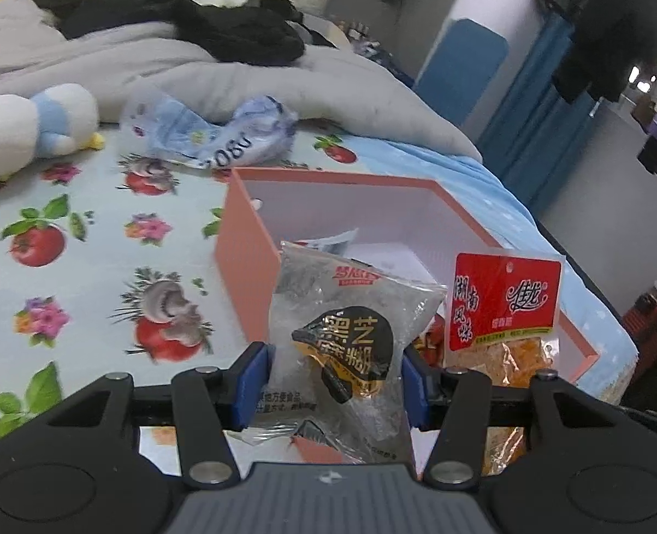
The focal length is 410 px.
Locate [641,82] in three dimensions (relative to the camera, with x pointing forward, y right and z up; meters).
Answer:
(1.221, 1.339, 0.776)

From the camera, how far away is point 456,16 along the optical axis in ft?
5.540

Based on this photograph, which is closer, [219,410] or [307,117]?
[219,410]

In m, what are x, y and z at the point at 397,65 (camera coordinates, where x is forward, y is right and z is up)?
(2.009, 0.376, 1.095)

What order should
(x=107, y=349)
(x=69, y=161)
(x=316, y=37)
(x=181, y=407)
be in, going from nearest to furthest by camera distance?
(x=181, y=407), (x=107, y=349), (x=69, y=161), (x=316, y=37)

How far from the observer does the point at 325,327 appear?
0.152 meters

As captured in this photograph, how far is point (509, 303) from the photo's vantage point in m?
0.213

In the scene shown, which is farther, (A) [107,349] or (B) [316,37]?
(B) [316,37]

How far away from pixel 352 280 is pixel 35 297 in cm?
35.1

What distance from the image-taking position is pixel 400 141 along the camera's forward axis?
0.934 meters

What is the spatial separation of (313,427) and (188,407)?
0.069 m

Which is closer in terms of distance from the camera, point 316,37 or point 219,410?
point 219,410

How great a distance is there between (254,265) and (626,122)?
2.285 m

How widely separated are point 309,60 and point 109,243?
0.778 m

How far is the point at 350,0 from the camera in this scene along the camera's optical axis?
1864mm

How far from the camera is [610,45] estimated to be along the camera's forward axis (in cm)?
102.3

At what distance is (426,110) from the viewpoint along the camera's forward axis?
40.96 inches

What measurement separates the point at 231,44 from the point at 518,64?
80.90 inches

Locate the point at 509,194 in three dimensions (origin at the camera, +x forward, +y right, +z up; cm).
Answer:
(97.8, 47.0, 18.6)

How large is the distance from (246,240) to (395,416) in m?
0.280

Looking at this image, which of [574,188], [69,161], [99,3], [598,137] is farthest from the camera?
[574,188]

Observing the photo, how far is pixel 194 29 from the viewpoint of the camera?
30.57 inches

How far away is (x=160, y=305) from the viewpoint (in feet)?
1.304
